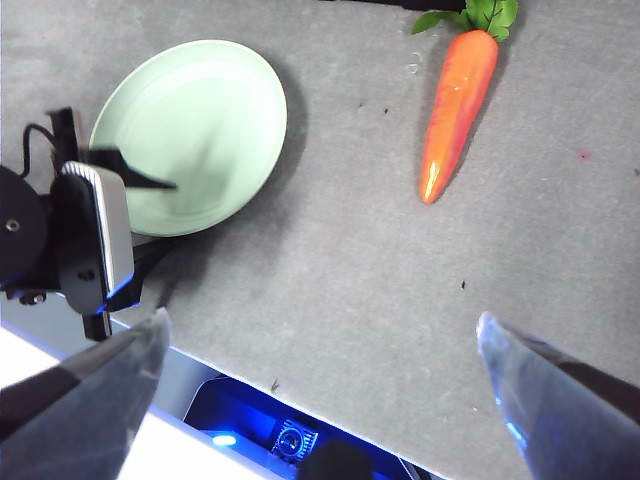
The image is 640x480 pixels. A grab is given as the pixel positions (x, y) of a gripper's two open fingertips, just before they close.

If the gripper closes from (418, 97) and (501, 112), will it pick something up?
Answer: Yes

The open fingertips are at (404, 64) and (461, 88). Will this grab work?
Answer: No

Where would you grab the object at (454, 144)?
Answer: [[418, 119], [485, 133]]

